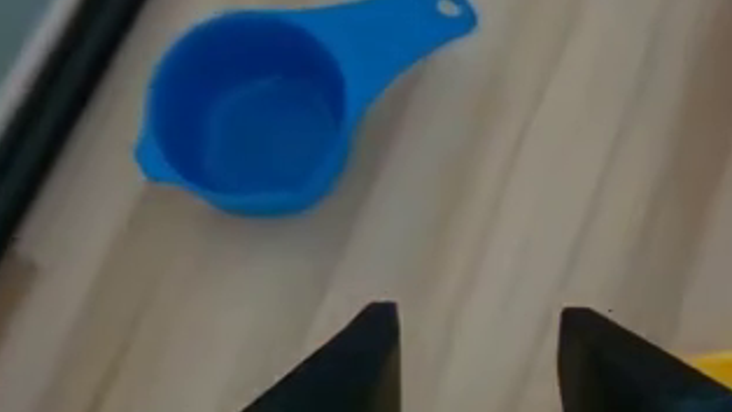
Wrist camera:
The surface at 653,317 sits 12.2 in from the camera.
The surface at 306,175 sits 13.1 in from the camera.
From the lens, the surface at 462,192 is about 13.0 in away.
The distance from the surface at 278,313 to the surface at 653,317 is 6.3 in.
